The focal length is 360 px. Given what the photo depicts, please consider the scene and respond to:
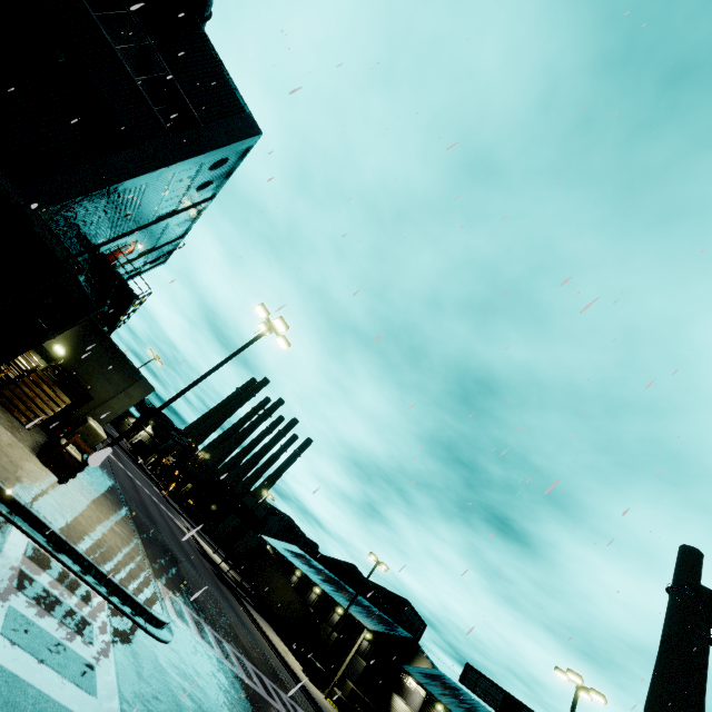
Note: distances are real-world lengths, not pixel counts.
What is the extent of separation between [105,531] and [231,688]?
6.63m

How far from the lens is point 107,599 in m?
8.75

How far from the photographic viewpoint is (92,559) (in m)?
9.15

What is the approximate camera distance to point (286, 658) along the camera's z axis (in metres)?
25.7

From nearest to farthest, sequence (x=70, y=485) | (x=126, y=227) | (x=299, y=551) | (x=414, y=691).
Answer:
(x=70, y=485), (x=126, y=227), (x=414, y=691), (x=299, y=551)

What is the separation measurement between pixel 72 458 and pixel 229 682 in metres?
9.33

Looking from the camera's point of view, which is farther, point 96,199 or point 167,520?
point 167,520

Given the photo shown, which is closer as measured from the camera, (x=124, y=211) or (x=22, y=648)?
(x=22, y=648)

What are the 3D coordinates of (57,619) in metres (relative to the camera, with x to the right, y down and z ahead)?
(-5.39, 4.75, 6.43)

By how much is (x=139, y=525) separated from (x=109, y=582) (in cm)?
1344

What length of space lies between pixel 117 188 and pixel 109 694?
15.4 meters

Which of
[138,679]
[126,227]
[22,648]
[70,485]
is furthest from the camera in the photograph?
[126,227]

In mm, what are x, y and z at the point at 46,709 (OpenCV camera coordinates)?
(-4032, 4597, 4633)

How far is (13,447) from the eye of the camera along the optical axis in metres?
11.1

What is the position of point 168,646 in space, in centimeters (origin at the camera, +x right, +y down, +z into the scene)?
(-514, 797, 976)

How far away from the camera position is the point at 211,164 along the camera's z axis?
17891 millimetres

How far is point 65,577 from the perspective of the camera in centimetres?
791

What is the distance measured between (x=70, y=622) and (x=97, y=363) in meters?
16.1

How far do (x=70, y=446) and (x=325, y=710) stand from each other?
21863 millimetres

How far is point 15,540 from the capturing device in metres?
7.38

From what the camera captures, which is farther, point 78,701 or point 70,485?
point 70,485

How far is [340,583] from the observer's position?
43.2 m

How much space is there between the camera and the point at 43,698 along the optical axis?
4746 mm
